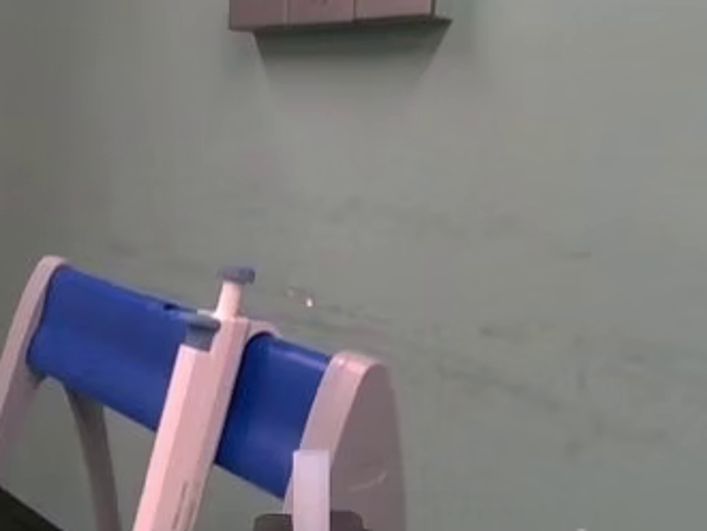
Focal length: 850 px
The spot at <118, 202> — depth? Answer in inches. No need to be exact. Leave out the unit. 43
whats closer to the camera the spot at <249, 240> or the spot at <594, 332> spot at <594, 332>
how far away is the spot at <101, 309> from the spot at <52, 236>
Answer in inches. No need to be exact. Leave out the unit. 29
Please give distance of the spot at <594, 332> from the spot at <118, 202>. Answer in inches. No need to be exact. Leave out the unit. 25
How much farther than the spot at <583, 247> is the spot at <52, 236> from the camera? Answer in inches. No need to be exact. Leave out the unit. 19
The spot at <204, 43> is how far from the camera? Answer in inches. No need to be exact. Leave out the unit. 38
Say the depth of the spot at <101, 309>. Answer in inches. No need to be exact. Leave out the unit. 20
